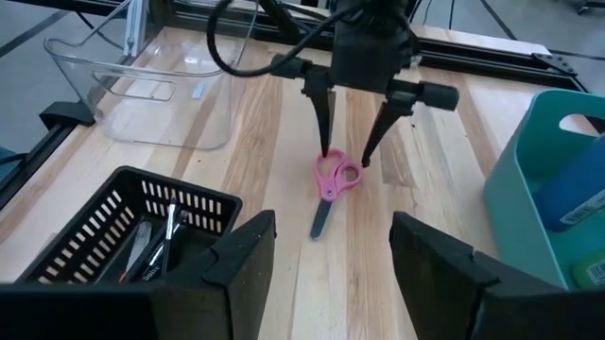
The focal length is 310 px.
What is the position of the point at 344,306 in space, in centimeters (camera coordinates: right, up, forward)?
(3.5, -11.5, 25.9)

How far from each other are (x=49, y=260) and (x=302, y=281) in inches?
7.33

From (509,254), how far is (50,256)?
1.234 feet

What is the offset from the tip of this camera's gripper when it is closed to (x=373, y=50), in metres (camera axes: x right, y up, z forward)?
(0.044, 0.111, 0.125)

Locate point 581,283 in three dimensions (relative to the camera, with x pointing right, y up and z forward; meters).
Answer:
(0.264, -0.107, 0.288)

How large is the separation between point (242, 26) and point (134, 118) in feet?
0.953

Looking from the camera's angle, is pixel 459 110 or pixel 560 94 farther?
pixel 459 110

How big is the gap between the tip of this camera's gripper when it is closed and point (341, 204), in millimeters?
222

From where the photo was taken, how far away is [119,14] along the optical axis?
0.419 meters

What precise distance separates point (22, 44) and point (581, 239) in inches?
102.11

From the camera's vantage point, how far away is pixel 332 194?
33.1 cm

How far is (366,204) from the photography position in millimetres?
332

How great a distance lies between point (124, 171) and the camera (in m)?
0.256

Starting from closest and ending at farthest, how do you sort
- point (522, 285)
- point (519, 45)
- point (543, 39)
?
1. point (522, 285)
2. point (519, 45)
3. point (543, 39)

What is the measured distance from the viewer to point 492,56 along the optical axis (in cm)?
57.2

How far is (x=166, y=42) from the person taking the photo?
49.8cm

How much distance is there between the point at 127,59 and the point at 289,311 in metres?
0.429

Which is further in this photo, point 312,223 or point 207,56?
point 207,56

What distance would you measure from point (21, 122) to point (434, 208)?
1820mm

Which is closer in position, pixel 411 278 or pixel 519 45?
pixel 411 278

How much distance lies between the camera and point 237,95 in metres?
0.383

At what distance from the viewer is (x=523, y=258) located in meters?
0.261

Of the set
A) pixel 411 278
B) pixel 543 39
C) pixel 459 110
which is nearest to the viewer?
pixel 411 278

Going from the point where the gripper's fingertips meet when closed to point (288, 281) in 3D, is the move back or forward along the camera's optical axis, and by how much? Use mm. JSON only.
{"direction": "forward", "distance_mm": 158}

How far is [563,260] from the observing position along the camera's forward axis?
0.315 m

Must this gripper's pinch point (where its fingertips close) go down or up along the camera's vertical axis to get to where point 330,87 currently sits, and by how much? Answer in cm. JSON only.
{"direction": "up", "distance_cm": 10.3}

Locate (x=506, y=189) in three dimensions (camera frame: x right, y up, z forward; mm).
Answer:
(202, -18, 302)
